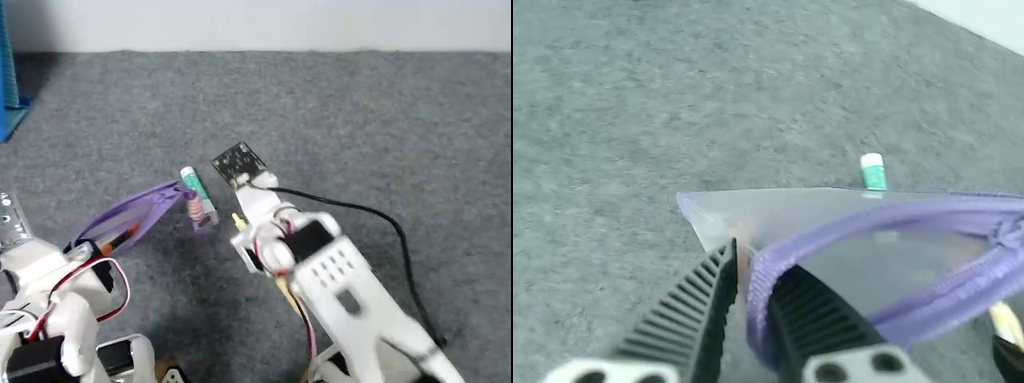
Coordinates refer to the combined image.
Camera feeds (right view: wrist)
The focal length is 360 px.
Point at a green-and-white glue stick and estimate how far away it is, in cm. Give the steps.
Position in the image: (872, 171)
Edges: (869, 153), (876, 190)
Apparent size = sqrt((876 - 869)^2 + (190 - 153)^2) = 38 px
Real size ≈ 3.6 cm
Distance = focal length * real size / apparent size = 360 * 3.6 / 38 = 34.1 cm
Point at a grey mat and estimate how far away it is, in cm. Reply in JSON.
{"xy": [633, 96], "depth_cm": 33.6}
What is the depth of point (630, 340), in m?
0.084
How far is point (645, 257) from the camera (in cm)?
28.3
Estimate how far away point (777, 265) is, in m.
0.103
